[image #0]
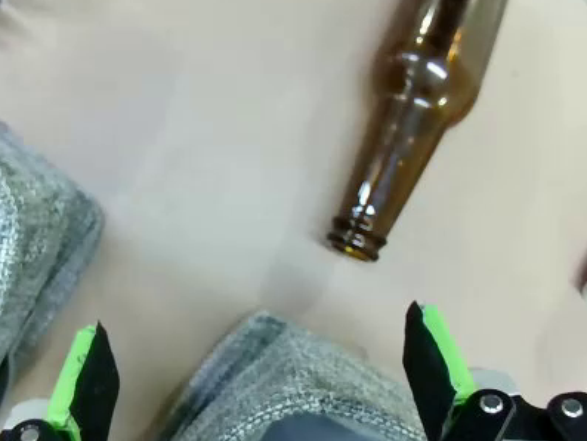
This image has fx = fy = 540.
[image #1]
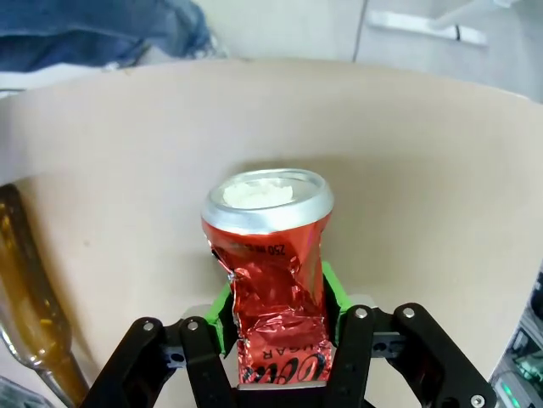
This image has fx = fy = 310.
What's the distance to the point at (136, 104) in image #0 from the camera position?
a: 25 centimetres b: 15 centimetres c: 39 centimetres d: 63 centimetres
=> a
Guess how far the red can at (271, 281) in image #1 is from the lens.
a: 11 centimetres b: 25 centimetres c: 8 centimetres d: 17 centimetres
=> a
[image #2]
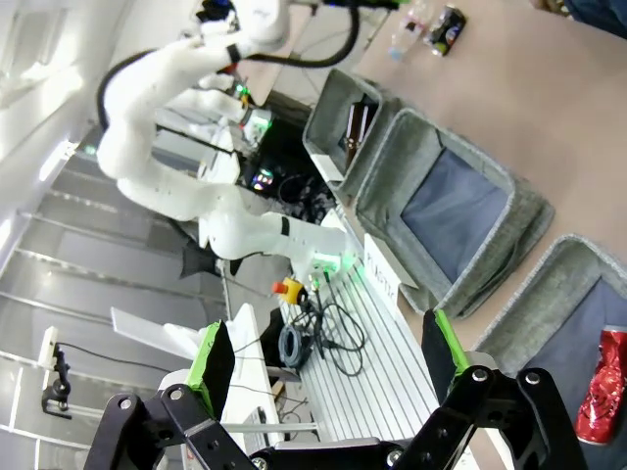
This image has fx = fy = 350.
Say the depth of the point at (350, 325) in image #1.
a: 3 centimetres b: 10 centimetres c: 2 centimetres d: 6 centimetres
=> b
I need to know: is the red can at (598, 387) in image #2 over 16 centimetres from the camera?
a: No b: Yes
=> b
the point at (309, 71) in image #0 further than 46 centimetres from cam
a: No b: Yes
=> a
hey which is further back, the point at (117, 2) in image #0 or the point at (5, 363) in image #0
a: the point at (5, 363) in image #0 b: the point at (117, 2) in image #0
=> b
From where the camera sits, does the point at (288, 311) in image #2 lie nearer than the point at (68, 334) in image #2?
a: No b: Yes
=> b
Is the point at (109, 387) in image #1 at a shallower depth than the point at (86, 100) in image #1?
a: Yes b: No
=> a
